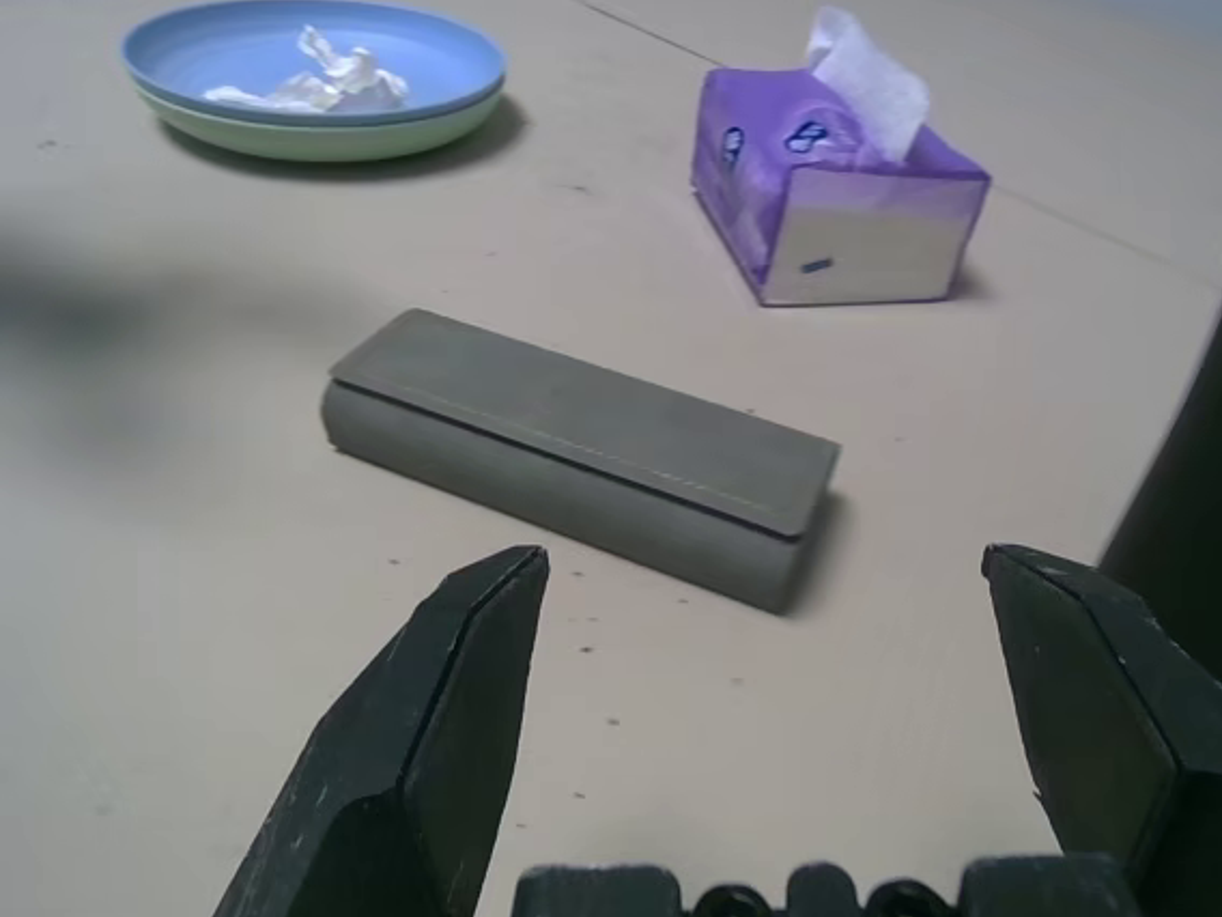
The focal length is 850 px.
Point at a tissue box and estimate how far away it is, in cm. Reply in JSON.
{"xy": [825, 224], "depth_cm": 34.8}
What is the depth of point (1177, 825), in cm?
8.0
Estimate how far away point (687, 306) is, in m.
0.359
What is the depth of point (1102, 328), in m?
0.392
